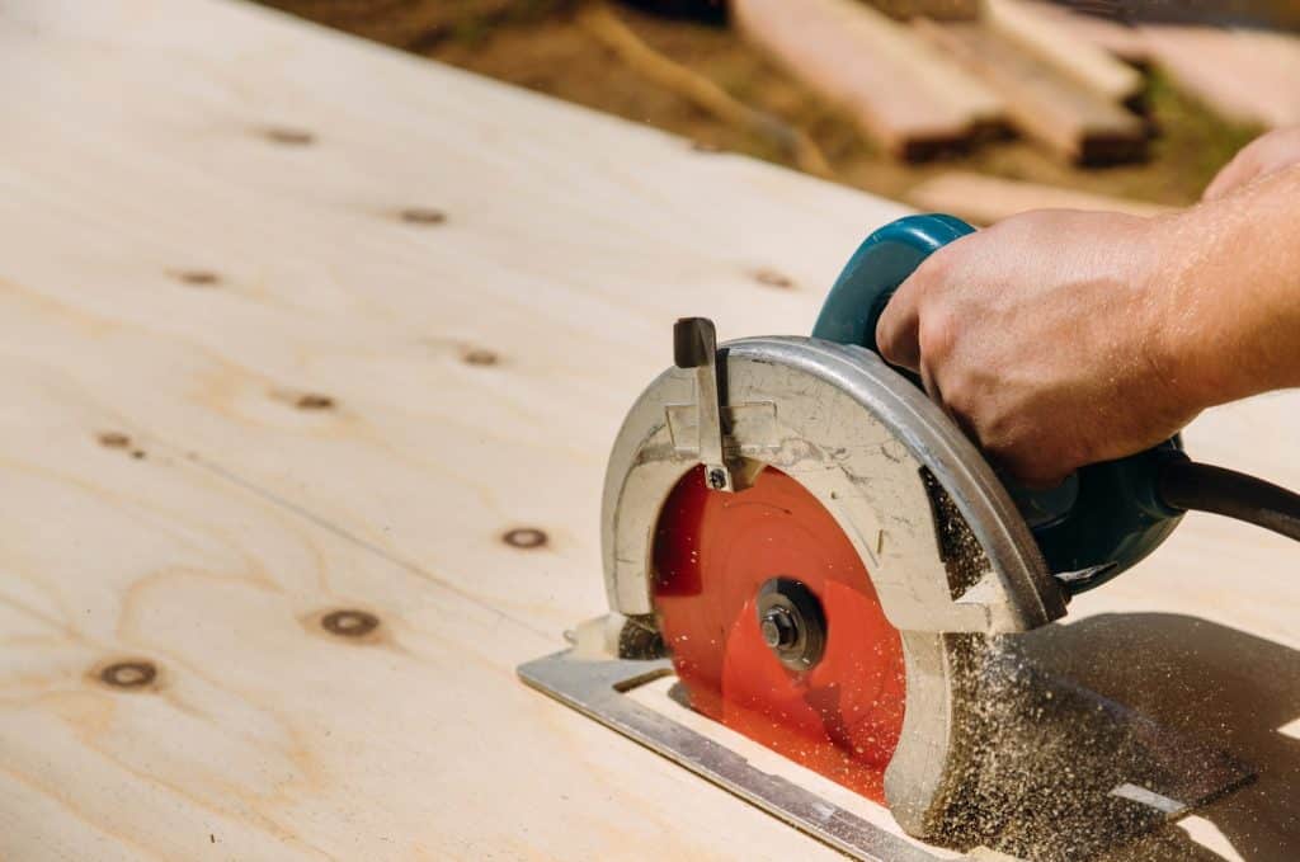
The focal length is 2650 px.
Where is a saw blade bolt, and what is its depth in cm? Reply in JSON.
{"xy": [792, 623], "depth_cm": 120.2}
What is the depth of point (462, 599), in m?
1.354
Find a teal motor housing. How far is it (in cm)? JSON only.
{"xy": [1060, 514], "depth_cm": 118.5}
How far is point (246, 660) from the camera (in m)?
1.280
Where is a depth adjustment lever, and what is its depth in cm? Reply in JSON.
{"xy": [706, 394], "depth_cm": 119.6}
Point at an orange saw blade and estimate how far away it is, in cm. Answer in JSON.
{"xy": [738, 649], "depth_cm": 125.4}
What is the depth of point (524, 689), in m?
1.279
